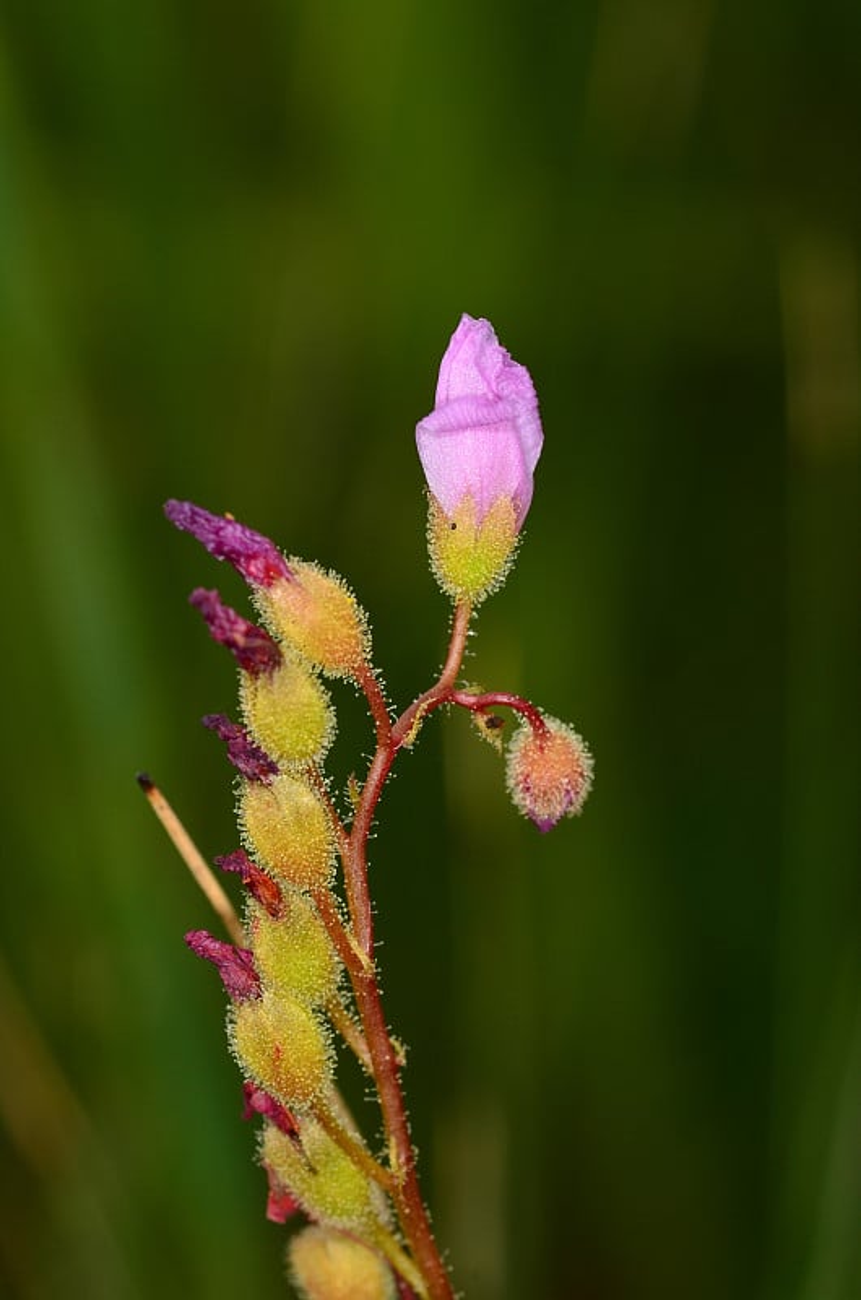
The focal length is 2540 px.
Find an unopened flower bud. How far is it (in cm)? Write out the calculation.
Pixel: (478, 459)
Edge pixels: (471, 598), (484, 322)
Size in pixels = sqrt((484 - 471)^2 + (598 - 322)^2) = 276 px
Actual size ≈ 1.0 cm
Distance = focal length * actual size / size in pixels = 2540 * 1.0 / 276 = 9.2 cm
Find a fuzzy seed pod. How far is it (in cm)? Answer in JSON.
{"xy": [288, 831], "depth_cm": 8.9}
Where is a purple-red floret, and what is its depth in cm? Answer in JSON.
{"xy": [231, 543], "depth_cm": 9.2}
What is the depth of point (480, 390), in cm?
9.4
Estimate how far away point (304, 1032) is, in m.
0.091
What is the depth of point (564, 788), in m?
0.094
